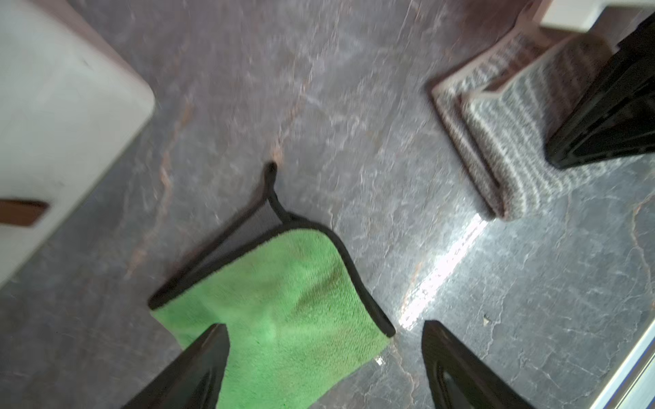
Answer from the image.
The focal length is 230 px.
Work out whether, in its camera frame, the gripper shifts up or down to point straight at the green cloth located at (305, 334).
=> down
What two moves in the plane perpendicular to the gripper's axis would put the TCP in line with the grey fuzzy cloth located at (508, 100)?
=> right by 17.0 centimeters; up by 7.2 centimeters
The green cloth located at (305, 334): still ahead of the fingertips after they advance 10 centimeters in the direction they face?
=> no
How far forward must the end effector still travel before its fingertips draw even with the grey fuzzy cloth located at (508, 100)?
=> 16.8 centimeters
